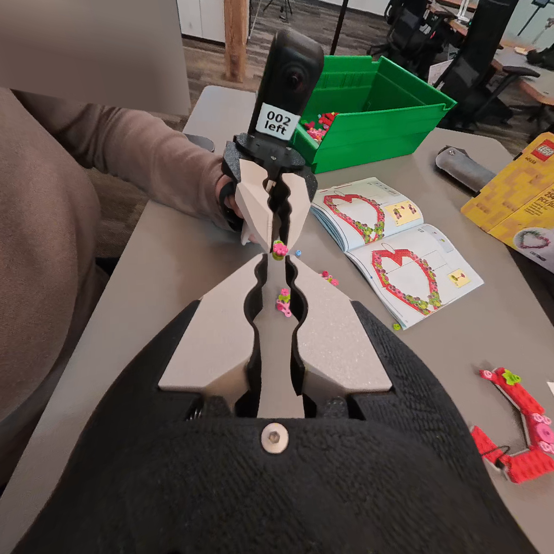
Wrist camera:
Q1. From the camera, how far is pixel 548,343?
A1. 11.7 in.

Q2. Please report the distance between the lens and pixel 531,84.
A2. 59.7 in.

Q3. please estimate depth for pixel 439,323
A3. 11.4 in.

